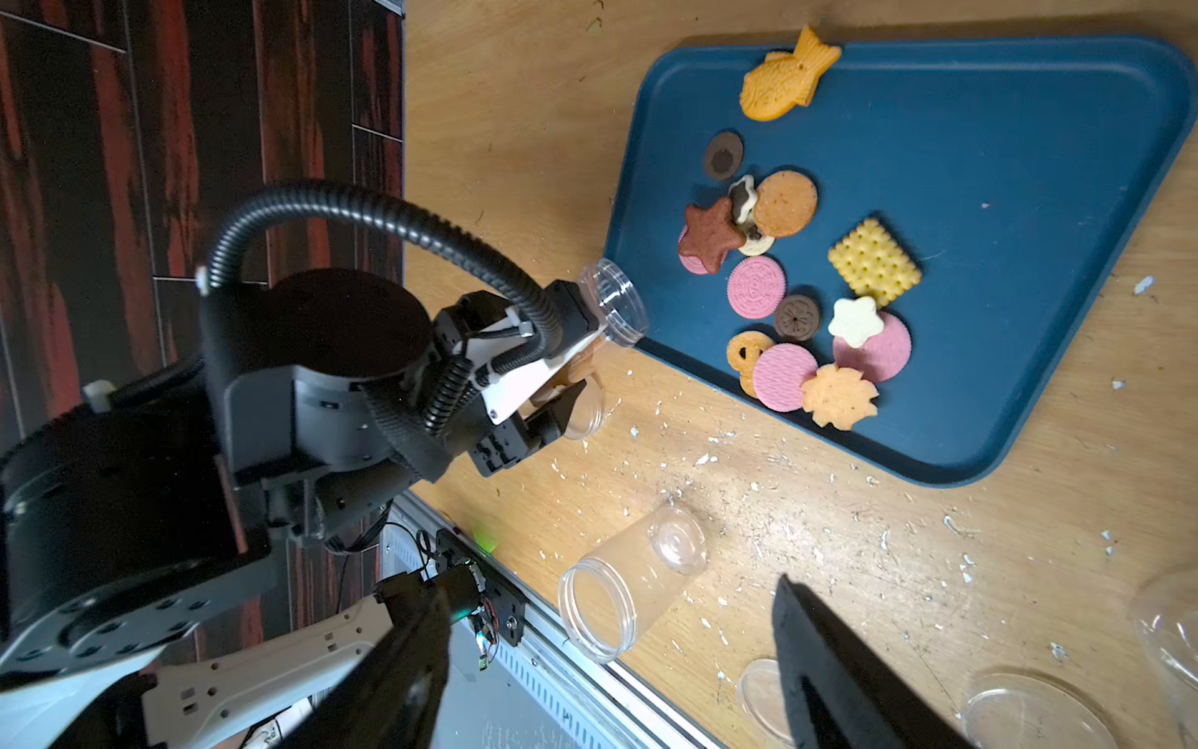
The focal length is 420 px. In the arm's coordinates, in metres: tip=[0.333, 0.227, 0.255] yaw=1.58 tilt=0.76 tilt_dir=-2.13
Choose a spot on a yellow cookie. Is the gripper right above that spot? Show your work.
Yellow cookie: at (867, 256)
Spot straight below the gripper: (833, 428)
Error right in the picture ≈ 0.015 m
Error up in the picture ≈ 0.104 m
Picture right, in the arm's axes = (cos(yaw), sin(yaw)) = (cos(1.58), sin(1.58)) = (-0.009, 1.000)
Picture up, in the arm's axes = (-sin(yaw), cos(yaw)) = (-1.000, -0.009)
Move = error right * picture right + error up * picture up = 0.015 * (-0.009, 1.000) + 0.104 * (-1.000, -0.009) = (-0.104, 0.014) m
Goal = tip + move = (0.333, 0.227) + (-0.104, 0.014) = (0.229, 0.241) m
Length of the move = sqrt((-0.104)^2 + 0.014^2) = 0.105 m
Lined up (within 0.02 m)? 0.105 >= 0.02, so no
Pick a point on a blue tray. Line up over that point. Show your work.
Blue tray: at (1037, 128)
Spot straight below the gripper: (833, 428)
Error right in the picture ≈ 0.086 m
Error up in the picture ≈ 0.156 m
Picture right, in the arm's axes = (cos(yaw), sin(yaw)) = (cos(1.58), sin(1.58)) = (-0.009, 1.000)
Picture up, in the arm's axes = (-sin(yaw), cos(yaw)) = (-1.000, -0.009)
Move = error right * picture right + error up * picture up = 0.086 * (-0.009, 1.000) + 0.156 * (-1.000, -0.009) = (-0.157, 0.085) m
Goal = tip + move = (0.333, 0.227) + (-0.157, 0.085) = (0.176, 0.312) m
Length of the move = sqrt((-0.157)^2 + 0.085^2) = 0.179 m
Lined up to begin with (within 0.02 m)? 0.179 >= 0.02, so no
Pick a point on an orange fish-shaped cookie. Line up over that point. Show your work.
Orange fish-shaped cookie: at (780, 84)
Spot straight below the gripper: (833, 428)
Error right in the picture ≈ -0.036 m
Error up in the picture ≈ 0.208 m
Picture right, in the arm's axes = (cos(yaw), sin(yaw)) = (cos(1.58), sin(1.58)) = (-0.009, 1.000)
Picture up, in the arm's axes = (-sin(yaw), cos(yaw)) = (-1.000, -0.009)
Move = error right * picture right + error up * picture up = -0.036 * (-0.009, 1.000) + 0.208 * (-1.000, -0.009) = (-0.208, -0.038) m
Goal = tip + move = (0.333, 0.227) + (-0.208, -0.038) = (0.125, 0.189) m
Length of the move = sqrt((-0.208)^2 + (-0.038)^2) = 0.211 m
Lined up to begin with (within 0.02 m)? 0.211 >= 0.02, so no
